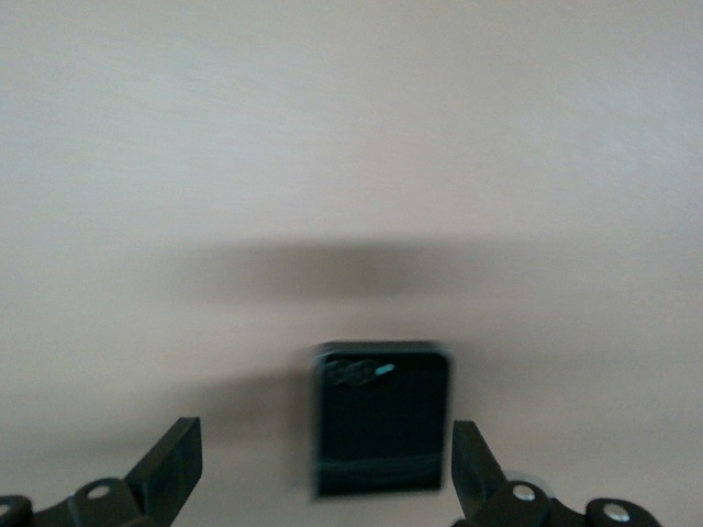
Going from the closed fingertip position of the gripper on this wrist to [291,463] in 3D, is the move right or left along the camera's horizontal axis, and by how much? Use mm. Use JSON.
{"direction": "left", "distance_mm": 24}

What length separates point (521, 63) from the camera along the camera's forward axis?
21.3cm

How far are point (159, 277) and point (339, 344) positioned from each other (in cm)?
9.4

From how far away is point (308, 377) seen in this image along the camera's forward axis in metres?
0.22

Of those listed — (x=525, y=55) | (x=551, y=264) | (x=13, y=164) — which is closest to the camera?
(x=13, y=164)

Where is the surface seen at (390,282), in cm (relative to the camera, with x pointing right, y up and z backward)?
(1.8, -0.7, -22.3)

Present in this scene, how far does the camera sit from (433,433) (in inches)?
8.62

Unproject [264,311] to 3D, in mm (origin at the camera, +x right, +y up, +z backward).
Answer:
(-46, -22, -216)

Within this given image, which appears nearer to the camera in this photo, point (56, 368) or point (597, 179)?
point (56, 368)

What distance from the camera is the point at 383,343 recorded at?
22.2cm

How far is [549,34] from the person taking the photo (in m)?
0.21

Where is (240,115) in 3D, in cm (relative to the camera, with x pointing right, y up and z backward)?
(-5.4, 7.2, -19.9)

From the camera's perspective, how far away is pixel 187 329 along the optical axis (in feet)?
0.69

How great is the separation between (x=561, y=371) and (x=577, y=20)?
189 millimetres

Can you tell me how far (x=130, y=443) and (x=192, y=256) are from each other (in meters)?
0.10

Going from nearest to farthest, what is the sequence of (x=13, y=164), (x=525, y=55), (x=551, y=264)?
(x=13, y=164) < (x=525, y=55) < (x=551, y=264)

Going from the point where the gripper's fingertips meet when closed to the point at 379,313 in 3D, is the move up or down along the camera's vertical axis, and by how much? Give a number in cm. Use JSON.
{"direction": "up", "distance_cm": 3.9}

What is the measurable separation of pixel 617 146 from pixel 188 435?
247mm

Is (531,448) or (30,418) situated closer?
(30,418)

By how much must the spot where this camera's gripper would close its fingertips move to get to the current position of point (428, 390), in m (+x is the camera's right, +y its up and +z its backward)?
(0.048, 0.001, -0.051)

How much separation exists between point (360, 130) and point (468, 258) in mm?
87

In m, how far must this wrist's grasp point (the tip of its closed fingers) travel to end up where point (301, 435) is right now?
0.07

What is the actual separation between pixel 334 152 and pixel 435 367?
118mm

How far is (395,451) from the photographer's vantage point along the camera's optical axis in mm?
217

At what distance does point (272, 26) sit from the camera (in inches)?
7.67

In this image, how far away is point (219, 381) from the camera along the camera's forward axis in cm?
21.8
